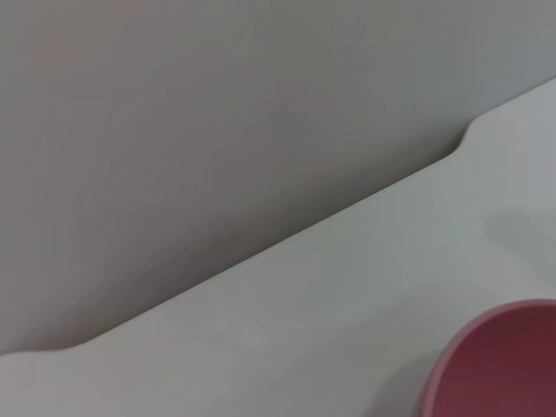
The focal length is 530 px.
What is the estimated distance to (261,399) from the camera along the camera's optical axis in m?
0.30

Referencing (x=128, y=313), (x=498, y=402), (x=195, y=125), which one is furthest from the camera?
(x=128, y=313)

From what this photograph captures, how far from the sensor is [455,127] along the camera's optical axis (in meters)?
0.46

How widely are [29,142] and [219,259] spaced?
0.17 metres

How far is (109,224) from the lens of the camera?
1.074 ft

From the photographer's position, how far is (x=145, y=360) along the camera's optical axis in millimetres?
329

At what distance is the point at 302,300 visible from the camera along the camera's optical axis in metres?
0.35

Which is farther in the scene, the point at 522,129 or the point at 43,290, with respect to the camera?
the point at 522,129

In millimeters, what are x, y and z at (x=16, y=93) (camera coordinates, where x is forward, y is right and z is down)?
(255, -122, -56)

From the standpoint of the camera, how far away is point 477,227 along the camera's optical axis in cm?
37.5

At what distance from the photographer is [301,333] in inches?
12.99

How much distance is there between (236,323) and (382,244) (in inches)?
4.61

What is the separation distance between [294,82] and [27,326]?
23.0 cm

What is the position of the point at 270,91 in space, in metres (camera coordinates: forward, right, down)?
(0.333, -0.001, -0.075)

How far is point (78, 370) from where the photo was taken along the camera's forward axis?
329 mm

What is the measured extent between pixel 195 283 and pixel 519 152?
10.87 inches

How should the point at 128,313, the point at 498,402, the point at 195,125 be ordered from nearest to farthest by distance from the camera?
the point at 498,402 → the point at 195,125 → the point at 128,313

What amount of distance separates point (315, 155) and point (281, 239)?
76mm

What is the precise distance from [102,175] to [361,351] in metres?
0.18

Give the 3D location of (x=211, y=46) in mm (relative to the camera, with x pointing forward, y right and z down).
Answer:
(294, -34, -91)

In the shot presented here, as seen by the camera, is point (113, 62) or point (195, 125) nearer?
point (113, 62)

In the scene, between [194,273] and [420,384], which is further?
[194,273]

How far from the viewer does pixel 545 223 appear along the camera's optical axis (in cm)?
36.9
